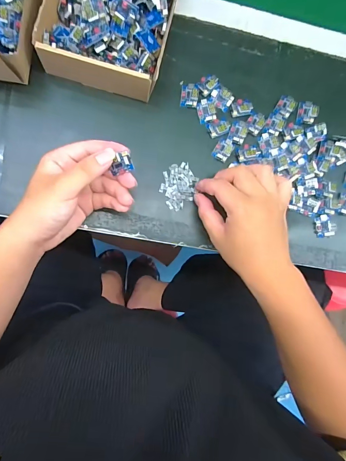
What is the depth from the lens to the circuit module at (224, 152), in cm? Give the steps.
Edges: (230, 139), (217, 160)
Physical size across the view ≈ 3.2 cm
Size in pixels = sqrt((230 - 217)^2 + (160 - 139)^2) = 25 px
Focal length ≈ 300 px
Distance = focal length * physical size / size in pixels = 300 * 3.2 / 25 = 38.4 cm
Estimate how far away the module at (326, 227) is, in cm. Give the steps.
Edges: (324, 214), (324, 237)
Physical size across the view ≈ 3.2 cm
Size in pixels = 237 - 214 = 23 px
Distance = focal length * physical size / size in pixels = 300 * 3.2 / 23 = 41.7 cm
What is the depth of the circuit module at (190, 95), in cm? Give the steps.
Edges: (189, 83), (189, 107)
Physical size across the view ≈ 3.2 cm
Size in pixels = 107 - 83 = 24 px
Distance = focal length * physical size / size in pixels = 300 * 3.2 / 24 = 40.0 cm
